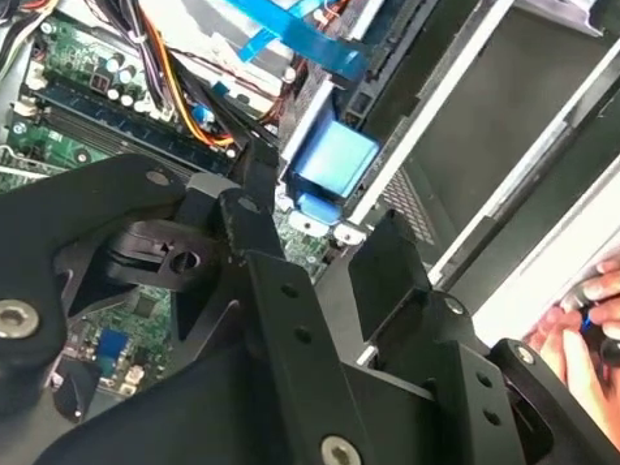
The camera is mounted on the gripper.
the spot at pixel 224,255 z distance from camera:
10 centimeters
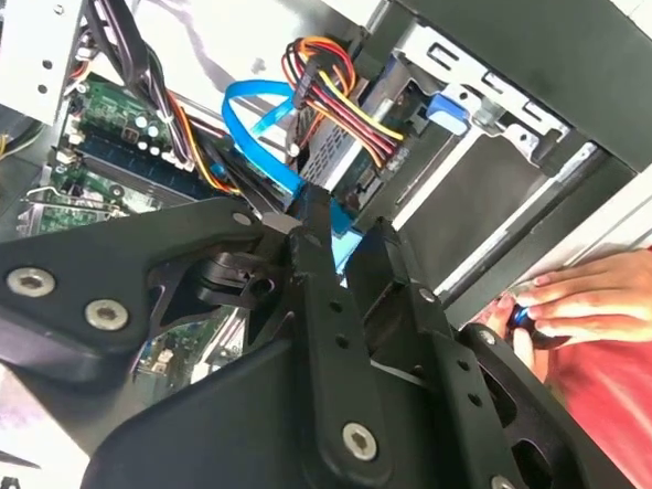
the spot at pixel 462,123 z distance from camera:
18 centimeters
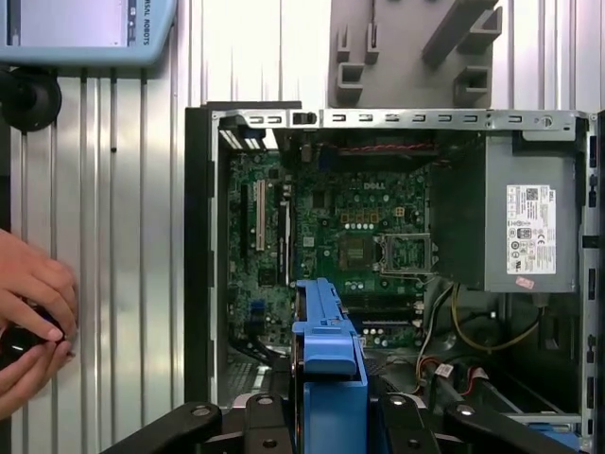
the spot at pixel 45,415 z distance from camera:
49 centimeters
